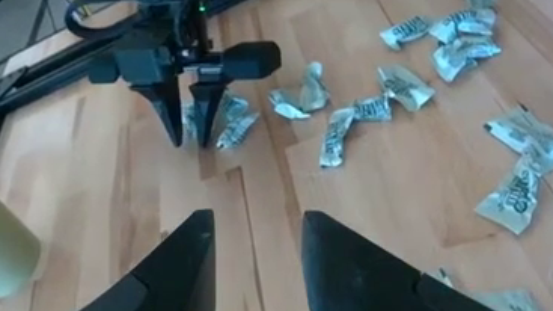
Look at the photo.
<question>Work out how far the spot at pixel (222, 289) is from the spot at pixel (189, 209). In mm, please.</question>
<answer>My estimate is 93 millimeters.</answer>
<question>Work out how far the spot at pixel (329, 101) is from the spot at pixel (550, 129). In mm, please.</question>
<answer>My estimate is 179 millimeters.</answer>
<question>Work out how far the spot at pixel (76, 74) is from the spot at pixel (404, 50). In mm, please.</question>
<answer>My estimate is 455 millimeters.</answer>
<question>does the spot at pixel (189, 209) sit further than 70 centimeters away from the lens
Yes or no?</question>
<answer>no</answer>
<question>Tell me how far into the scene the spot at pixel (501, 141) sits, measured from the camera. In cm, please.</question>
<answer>37.8 centimeters, roughly.</answer>
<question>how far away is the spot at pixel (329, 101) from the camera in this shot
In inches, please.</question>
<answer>18.5 inches or so.</answer>
